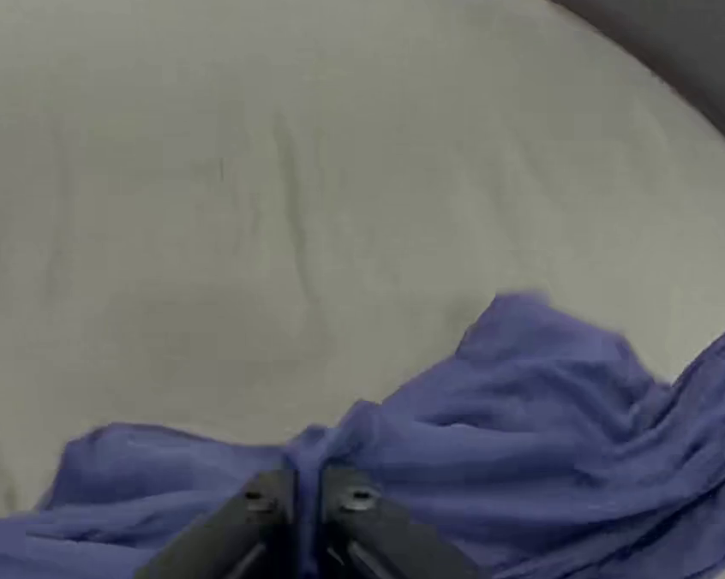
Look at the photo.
Measured from the camera, pixel (x=254, y=4) is sixty-two centimetres away.
The actual distance between pixel (x=232, y=126) and pixel (x=531, y=192) is close to twenty-eight centimetres.
From where the picture was taken, pixel (x=232, y=126) is about forty centimetres away.
The scene depth at pixel (x=470, y=489) is eighteen centimetres.
